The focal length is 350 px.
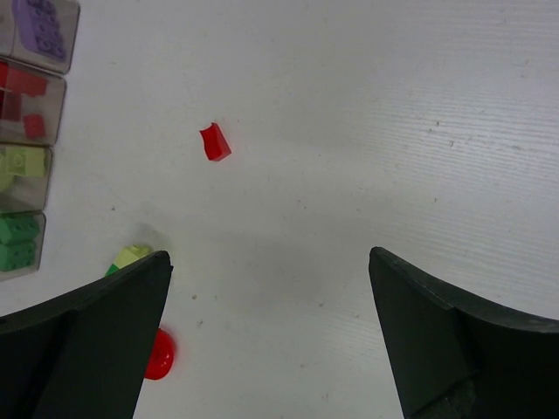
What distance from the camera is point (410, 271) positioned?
110mm

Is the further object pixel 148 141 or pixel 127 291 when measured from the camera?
pixel 148 141

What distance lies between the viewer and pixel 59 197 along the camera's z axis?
38.8cm

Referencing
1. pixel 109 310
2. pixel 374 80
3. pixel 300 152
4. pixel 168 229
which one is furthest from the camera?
pixel 168 229

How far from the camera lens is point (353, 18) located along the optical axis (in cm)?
27.3

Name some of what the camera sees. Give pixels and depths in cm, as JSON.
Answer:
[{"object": "tiny red brick", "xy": [214, 142], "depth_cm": 30.9}]

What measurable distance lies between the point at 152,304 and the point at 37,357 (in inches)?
2.37

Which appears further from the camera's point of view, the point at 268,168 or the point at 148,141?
the point at 148,141

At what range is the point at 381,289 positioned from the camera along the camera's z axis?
0.131 m

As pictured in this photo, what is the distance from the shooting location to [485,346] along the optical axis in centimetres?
6.4

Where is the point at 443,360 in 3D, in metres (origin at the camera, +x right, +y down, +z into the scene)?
(0.038, 0.035, 0.081)

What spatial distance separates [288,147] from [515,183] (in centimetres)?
17.6

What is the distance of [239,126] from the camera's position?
312 millimetres

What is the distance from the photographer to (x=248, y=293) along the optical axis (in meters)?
0.326

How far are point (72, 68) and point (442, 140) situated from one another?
37.5 cm

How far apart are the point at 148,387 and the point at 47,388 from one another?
0.356 metres

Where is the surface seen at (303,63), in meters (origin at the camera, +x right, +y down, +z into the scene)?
(0.019, -0.125, 0.289)

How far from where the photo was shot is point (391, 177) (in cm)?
27.6
